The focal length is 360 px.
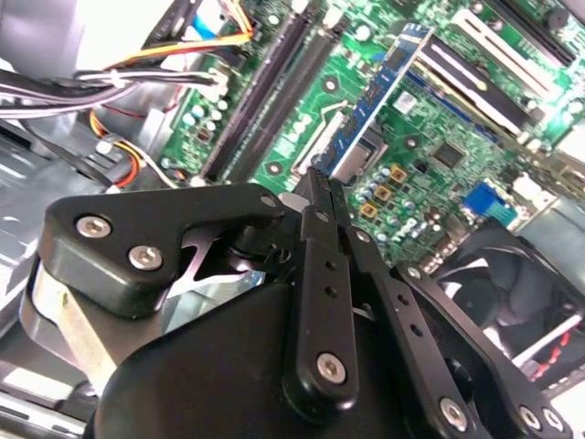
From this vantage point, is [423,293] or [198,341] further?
[423,293]

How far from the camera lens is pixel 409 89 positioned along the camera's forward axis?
0.25 meters

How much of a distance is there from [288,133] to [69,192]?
5.88 inches

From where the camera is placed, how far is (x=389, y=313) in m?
0.09

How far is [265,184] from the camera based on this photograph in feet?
0.96

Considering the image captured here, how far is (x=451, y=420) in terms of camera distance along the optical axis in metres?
0.07

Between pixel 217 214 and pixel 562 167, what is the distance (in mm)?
219

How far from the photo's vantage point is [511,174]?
0.27 meters

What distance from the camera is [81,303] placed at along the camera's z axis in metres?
0.07

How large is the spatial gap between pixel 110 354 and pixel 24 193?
172mm

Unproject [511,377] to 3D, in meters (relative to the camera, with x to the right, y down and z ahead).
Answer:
(0.056, 0.041, 0.091)

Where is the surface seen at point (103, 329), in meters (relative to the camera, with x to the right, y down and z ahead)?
(-0.036, 0.022, 0.070)

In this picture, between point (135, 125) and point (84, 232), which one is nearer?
point (84, 232)

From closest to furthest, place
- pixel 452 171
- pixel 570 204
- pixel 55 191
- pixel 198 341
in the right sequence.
pixel 198 341, pixel 55 191, pixel 570 204, pixel 452 171

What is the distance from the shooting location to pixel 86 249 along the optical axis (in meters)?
0.07

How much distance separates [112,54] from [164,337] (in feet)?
0.87

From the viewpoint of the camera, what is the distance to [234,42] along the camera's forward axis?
21.1 centimetres

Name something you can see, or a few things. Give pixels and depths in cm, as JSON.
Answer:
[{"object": "green motherboard", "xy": [430, 137], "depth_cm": 27.0}]
